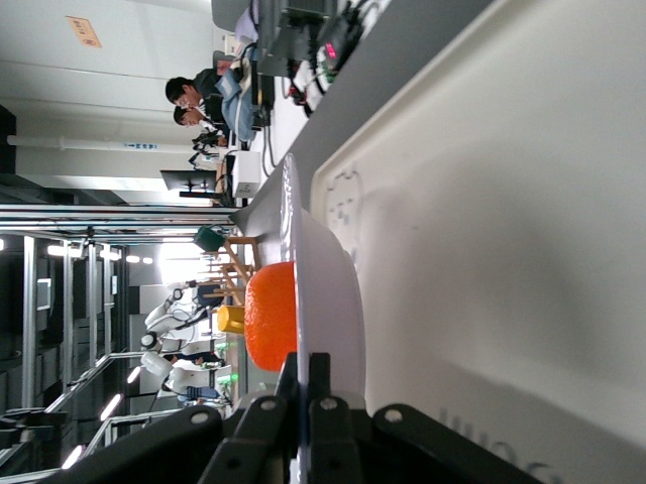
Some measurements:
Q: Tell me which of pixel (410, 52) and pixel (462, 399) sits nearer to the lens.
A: pixel (462, 399)
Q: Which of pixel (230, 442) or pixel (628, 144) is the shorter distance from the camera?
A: pixel (230, 442)
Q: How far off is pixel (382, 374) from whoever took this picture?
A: 28.3 centimetres
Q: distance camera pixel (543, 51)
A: 14.7 centimetres
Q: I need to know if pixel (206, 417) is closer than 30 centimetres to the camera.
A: yes
